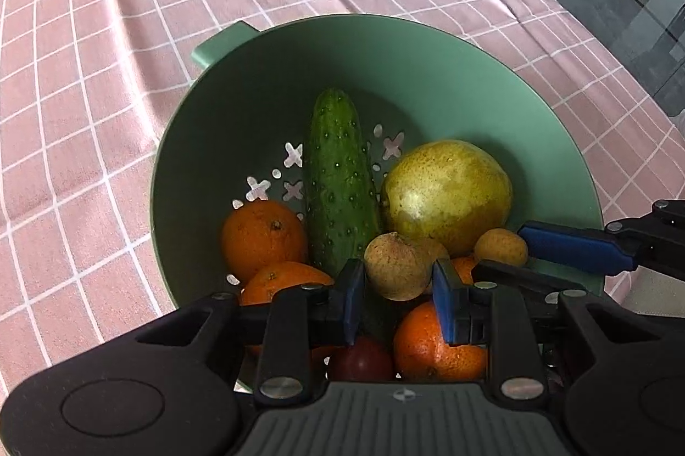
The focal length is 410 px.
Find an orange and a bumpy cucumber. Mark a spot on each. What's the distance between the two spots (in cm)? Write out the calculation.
Orange: at (262, 238), depth: about 17.4 cm
Bumpy cucumber: at (341, 189), depth: about 19.3 cm
Gap across the image: about 3.9 cm
Depth gap = 19.3 - 17.4 = 1.9 cm
Total distance = sqrt(gap across the image^2 + depth gap^2) = sqrt(3.9^2 + 1.9^2) = 4.3 cm
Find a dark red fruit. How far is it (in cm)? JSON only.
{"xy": [359, 360], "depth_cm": 14.6}
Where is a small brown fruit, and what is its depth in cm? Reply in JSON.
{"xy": [395, 266], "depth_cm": 14.5}
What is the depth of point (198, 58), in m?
0.162
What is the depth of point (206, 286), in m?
0.143
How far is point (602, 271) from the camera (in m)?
0.157
